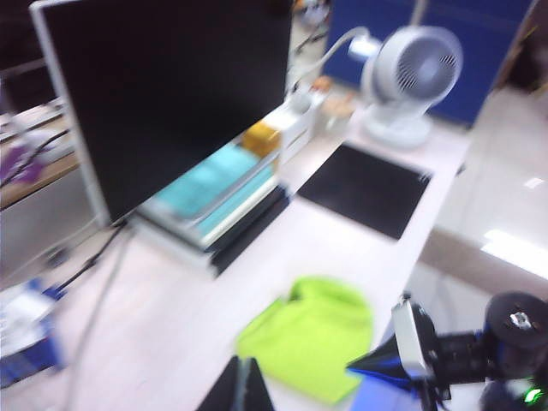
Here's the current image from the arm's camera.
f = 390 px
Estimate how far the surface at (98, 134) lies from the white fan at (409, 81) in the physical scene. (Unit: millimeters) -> 820 mm
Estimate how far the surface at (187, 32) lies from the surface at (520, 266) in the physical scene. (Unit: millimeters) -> 1981 mm
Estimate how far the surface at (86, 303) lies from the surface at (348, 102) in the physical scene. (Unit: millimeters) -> 874 mm
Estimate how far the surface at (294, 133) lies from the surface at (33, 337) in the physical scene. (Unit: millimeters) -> 719 mm
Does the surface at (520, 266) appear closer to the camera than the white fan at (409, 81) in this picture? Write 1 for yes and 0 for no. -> 0
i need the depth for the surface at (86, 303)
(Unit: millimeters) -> 701 mm
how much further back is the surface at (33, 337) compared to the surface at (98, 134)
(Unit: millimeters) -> 119 mm
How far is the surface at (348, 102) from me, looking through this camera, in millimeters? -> 1172 mm
